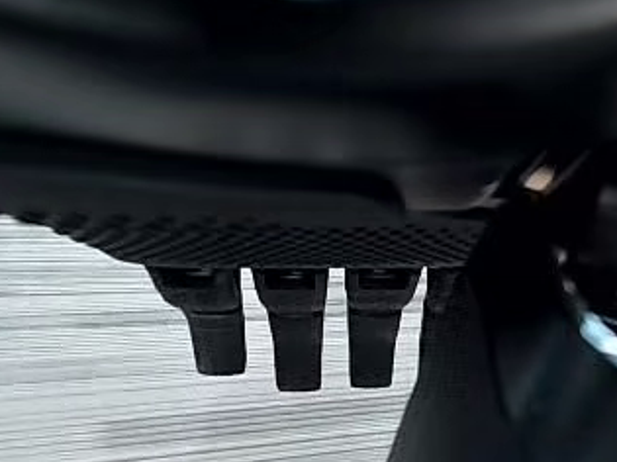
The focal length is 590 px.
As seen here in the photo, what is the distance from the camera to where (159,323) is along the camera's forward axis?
612 millimetres

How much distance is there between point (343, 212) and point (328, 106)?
14 millimetres

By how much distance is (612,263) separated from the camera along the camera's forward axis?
0.219 ft

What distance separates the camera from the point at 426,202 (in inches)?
2.63

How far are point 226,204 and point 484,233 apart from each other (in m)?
0.032

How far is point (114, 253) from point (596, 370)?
0.227ft

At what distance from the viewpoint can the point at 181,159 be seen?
66 millimetres

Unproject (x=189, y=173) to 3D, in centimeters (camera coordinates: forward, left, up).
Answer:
(6.7, 1.3, 0.6)

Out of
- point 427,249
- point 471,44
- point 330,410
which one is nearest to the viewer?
point 471,44

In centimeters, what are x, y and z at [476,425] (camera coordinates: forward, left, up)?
(6.7, -2.0, -2.3)

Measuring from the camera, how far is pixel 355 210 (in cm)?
7.1

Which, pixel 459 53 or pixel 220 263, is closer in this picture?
pixel 459 53

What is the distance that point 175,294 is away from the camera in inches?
5.32

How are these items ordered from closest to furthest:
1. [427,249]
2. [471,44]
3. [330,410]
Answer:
[471,44], [427,249], [330,410]

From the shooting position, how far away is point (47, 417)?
561mm

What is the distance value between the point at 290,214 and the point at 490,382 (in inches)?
1.22

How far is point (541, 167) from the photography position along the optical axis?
0.213 feet

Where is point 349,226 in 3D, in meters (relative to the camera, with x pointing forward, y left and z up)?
(0.076, -0.005, 0.001)

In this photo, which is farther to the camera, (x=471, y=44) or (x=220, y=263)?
(x=220, y=263)

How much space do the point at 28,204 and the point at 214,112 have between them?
0.085ft

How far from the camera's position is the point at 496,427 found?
6.5 centimetres

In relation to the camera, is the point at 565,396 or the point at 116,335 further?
the point at 116,335

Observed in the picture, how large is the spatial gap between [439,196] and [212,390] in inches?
22.01
